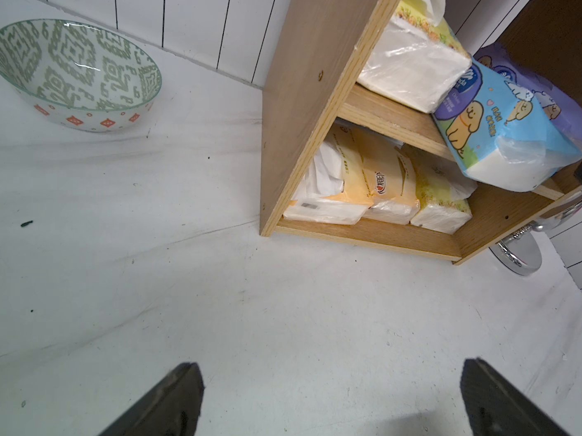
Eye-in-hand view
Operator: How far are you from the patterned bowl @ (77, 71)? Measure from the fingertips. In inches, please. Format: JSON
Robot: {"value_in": 14.5}
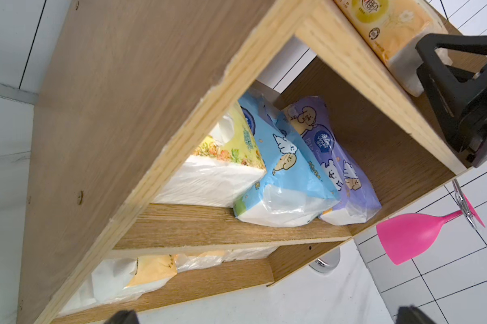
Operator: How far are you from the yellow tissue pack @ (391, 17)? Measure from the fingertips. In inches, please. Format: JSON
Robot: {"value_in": 10.5}
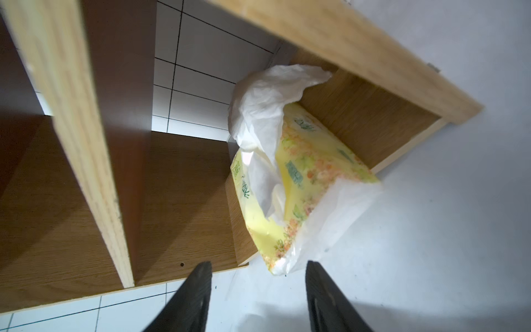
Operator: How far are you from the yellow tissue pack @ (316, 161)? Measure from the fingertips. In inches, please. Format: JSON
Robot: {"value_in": 2.6}
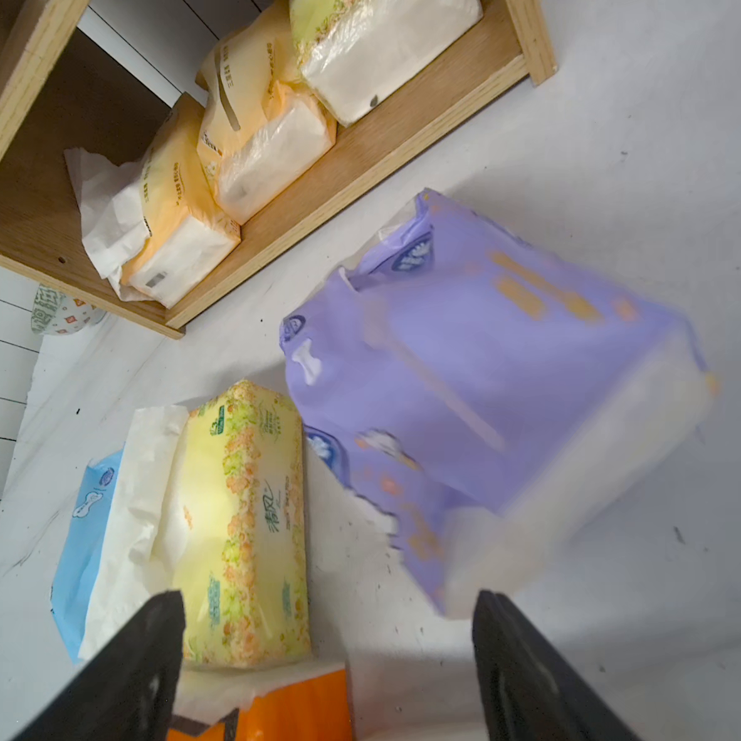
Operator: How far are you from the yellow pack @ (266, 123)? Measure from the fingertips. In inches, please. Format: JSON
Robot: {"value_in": 10.0}
